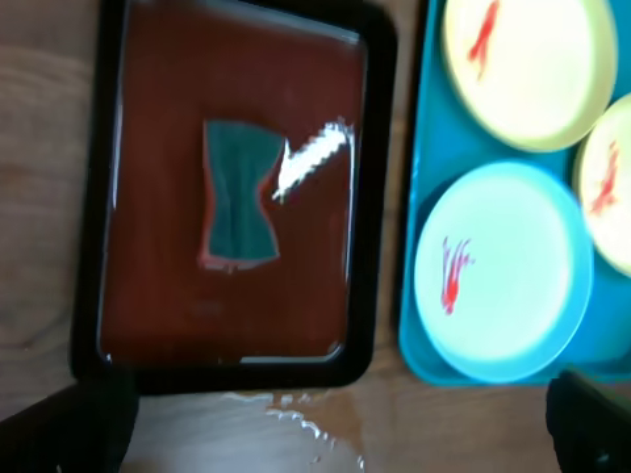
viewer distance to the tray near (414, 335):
34.4cm
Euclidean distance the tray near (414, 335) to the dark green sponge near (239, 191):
18.0cm
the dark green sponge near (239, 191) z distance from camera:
29.3cm
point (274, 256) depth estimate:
31.1cm
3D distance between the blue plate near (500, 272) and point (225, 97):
26.7cm
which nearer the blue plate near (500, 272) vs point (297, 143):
point (297, 143)
